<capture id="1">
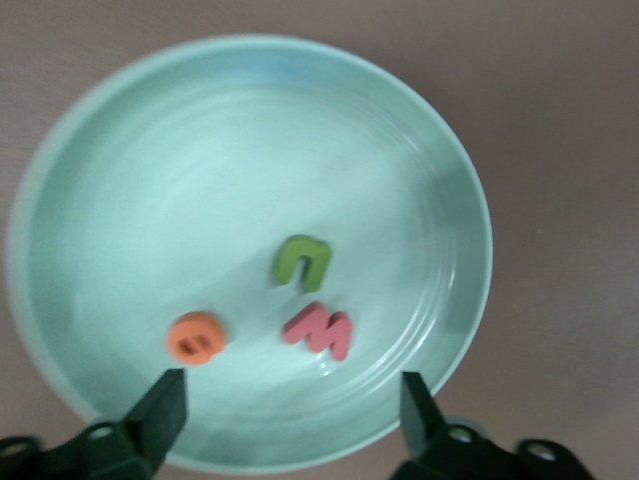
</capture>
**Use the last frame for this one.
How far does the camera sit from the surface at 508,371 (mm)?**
233 mm or so.

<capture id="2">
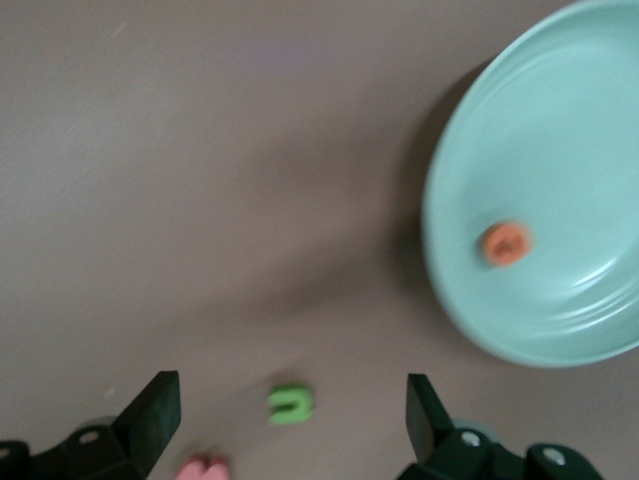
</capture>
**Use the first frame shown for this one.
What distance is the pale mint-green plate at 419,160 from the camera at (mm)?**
Estimated at 169 mm.

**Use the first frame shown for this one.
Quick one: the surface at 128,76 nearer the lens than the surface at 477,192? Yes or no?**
yes

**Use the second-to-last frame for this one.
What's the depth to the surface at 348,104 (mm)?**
157 mm from the camera.

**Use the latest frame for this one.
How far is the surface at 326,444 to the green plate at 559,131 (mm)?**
Roughly 241 mm in a straight line.

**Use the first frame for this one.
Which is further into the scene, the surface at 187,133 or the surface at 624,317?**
That's the surface at 624,317.

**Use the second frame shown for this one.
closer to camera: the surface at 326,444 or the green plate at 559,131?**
That would be the green plate at 559,131.

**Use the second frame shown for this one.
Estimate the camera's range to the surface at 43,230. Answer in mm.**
Its depth is about 201 mm.

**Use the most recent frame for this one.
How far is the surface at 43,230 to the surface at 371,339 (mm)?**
Roughly 193 mm in a straight line.

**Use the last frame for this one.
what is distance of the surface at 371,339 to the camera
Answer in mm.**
Around 241 mm.

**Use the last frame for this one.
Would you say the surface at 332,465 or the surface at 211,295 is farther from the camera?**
The surface at 332,465 lies farther out.

